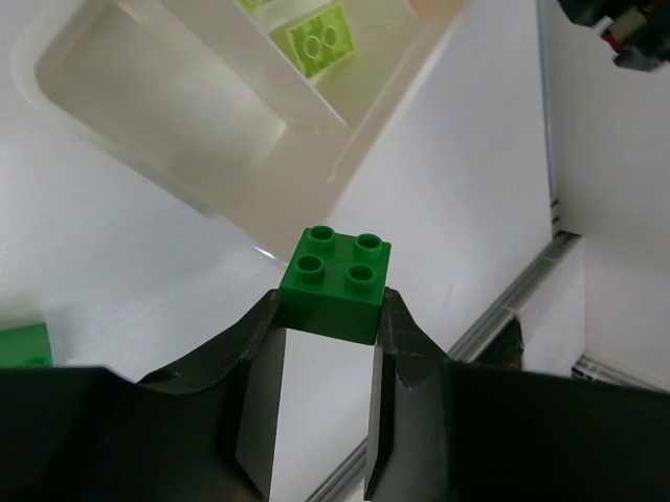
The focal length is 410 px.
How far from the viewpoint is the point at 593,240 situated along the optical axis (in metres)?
0.629

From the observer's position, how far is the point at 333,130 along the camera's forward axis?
250 mm

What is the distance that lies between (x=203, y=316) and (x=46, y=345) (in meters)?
0.098

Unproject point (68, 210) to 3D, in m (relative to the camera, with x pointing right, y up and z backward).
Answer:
(-0.146, 0.024, -0.223)

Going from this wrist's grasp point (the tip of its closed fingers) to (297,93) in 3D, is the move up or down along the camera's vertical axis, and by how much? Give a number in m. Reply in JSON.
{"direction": "up", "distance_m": 0.108}

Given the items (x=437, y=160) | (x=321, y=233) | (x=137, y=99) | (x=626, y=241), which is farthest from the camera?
(x=626, y=241)

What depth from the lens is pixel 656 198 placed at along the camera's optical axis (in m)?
0.523

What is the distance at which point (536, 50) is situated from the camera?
45.2 centimetres

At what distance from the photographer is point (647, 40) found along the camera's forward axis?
0.137 m

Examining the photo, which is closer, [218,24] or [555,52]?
[218,24]

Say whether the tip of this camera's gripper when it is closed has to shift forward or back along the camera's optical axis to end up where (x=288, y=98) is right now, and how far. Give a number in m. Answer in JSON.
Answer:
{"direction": "forward", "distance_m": 0.095}

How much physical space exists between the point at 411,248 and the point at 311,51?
212mm

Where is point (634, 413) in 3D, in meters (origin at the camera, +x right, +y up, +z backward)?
(0.025, -0.013, -0.034)

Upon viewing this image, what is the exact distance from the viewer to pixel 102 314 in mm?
247

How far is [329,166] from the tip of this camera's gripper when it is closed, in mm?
109

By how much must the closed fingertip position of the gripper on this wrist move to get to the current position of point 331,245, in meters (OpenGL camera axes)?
(0.005, 0.020, 0.007)

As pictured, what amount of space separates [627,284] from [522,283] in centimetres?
19.8

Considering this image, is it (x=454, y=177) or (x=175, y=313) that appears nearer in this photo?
(x=175, y=313)

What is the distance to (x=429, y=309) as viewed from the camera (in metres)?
0.452

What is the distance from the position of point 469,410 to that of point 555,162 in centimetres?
63.5

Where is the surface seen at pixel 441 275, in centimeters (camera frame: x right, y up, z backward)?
(11.6, -2.3, -44.9)

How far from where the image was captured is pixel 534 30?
1.443 ft

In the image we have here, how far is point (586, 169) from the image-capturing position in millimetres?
569

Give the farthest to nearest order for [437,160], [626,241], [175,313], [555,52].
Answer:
[626,241] → [555,52] → [437,160] → [175,313]

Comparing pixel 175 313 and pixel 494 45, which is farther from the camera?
pixel 494 45

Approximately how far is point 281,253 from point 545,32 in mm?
448

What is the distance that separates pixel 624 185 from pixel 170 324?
1.913 feet
